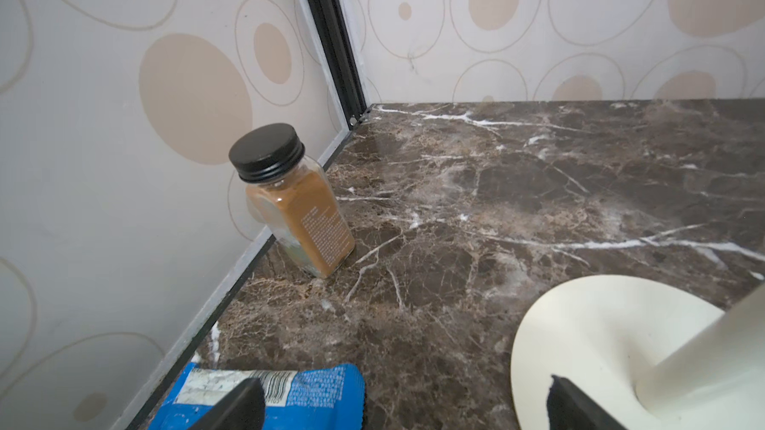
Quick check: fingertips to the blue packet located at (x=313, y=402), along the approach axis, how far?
0.04 m

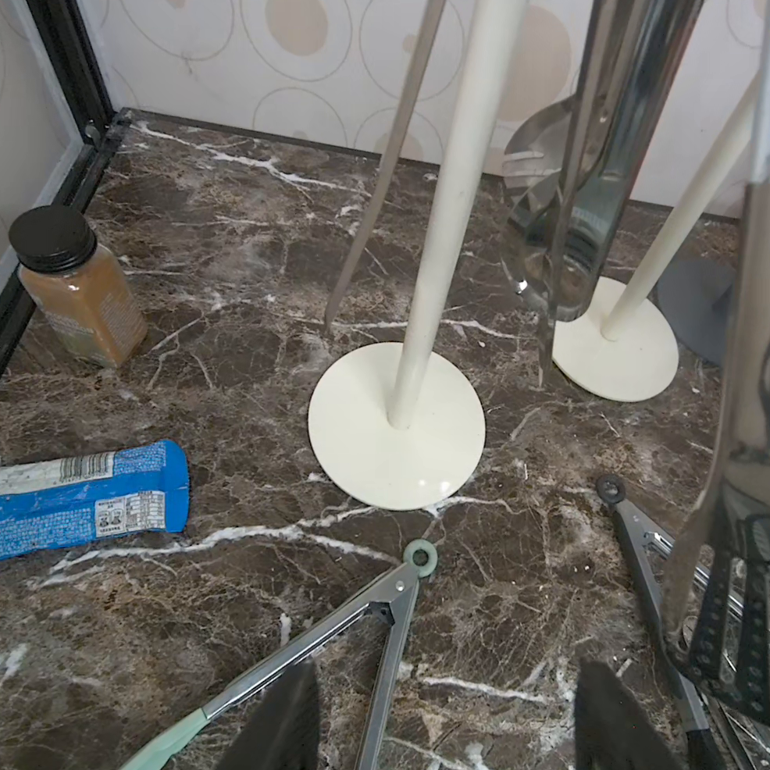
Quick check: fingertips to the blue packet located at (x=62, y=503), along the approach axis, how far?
0.20 m

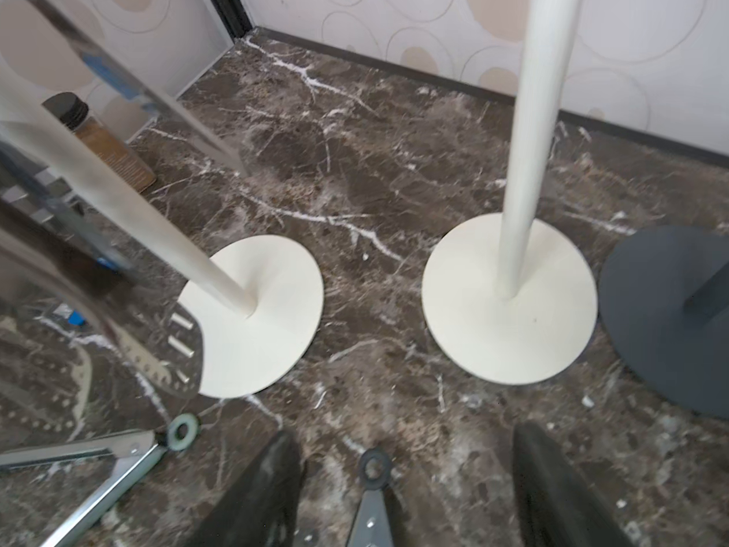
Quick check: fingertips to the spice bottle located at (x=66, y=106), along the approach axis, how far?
0.30 m

